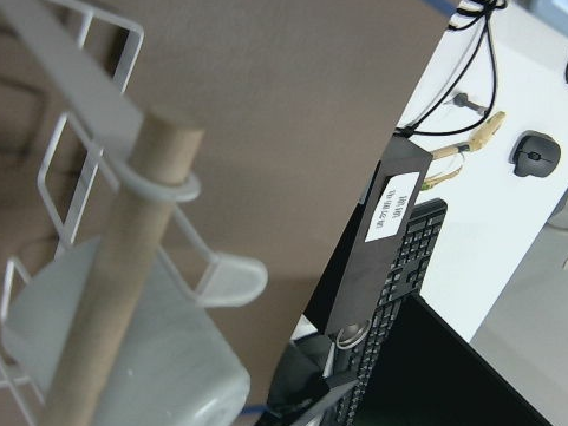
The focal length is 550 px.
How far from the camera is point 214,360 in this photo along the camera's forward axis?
21.1 cm

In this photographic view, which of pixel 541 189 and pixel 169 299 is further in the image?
pixel 541 189

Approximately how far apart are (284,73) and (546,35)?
0.496 m

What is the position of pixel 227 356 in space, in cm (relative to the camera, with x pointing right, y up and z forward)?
(-2.2, -5.7, 21.8)

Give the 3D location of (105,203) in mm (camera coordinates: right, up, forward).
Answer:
(-105, 6, 326)

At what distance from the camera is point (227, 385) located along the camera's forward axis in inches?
8.37

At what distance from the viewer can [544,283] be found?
2.243 m

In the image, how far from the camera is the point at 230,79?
0.330 metres

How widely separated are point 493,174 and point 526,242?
0.280 meters

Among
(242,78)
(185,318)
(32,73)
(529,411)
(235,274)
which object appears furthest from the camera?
(529,411)

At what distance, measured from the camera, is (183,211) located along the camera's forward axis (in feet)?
1.193

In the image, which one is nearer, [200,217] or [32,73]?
[32,73]

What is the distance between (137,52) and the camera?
0.892 feet

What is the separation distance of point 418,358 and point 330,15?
35.4 centimetres

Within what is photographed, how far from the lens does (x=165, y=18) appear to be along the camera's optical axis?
0.942 ft

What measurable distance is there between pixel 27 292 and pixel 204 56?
0.161 m

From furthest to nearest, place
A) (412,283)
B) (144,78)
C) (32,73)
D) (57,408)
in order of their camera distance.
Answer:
1. (412,283)
2. (144,78)
3. (32,73)
4. (57,408)

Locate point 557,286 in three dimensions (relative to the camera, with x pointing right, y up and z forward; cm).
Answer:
(112.8, -30.2, 220.4)

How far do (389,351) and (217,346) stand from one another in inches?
15.67

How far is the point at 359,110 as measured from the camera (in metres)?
0.408

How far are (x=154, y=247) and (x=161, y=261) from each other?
10.3 cm

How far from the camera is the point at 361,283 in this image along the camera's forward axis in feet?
2.041

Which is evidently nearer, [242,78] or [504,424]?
[242,78]
